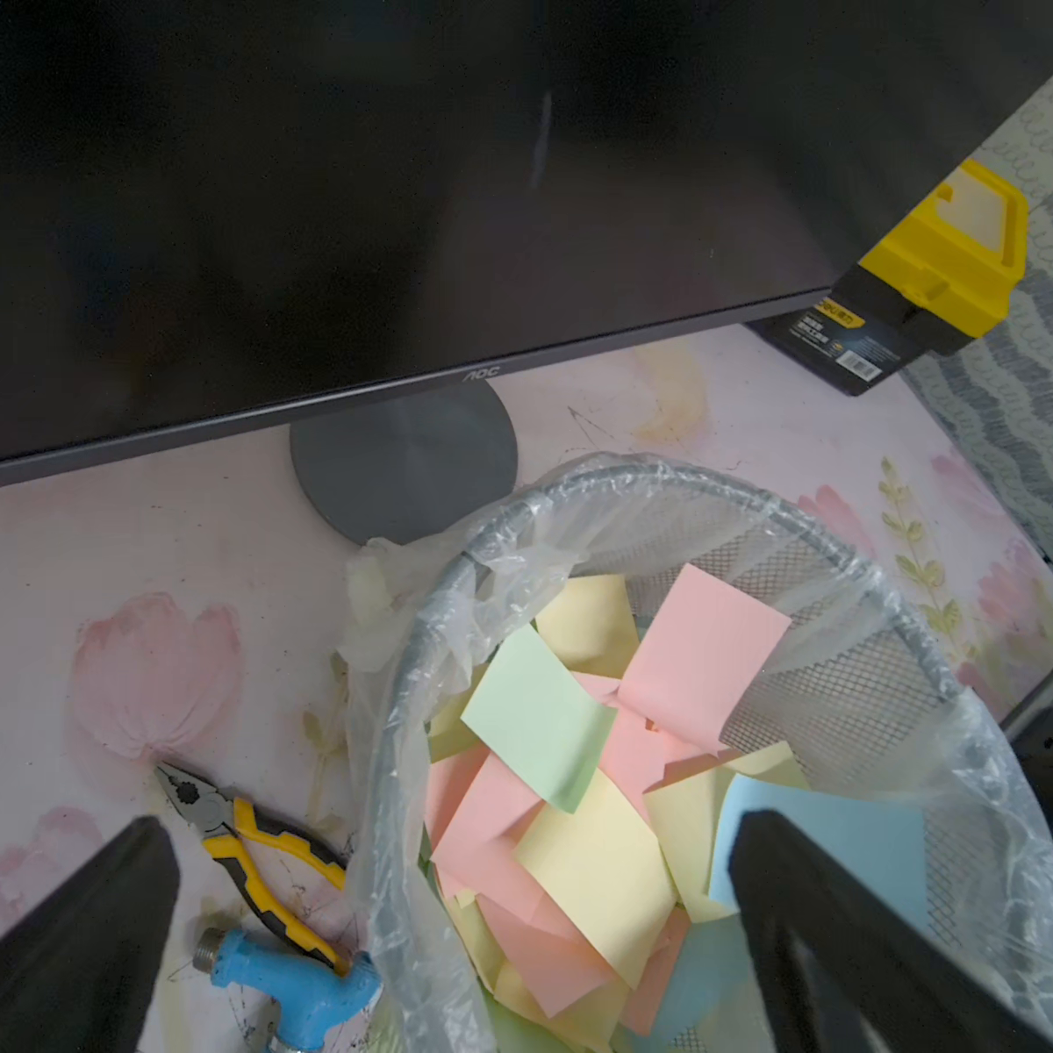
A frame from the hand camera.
### Determine the physical width of the yellow sticky note seen at (586, 853).
About 70 millimeters, judging by the image.

### The blue plastic tap — depth?
I'd estimate 341 millimeters.

### What's the camera depth reading for the yellow sticky note seen at (586, 853)?
257 millimeters or so.

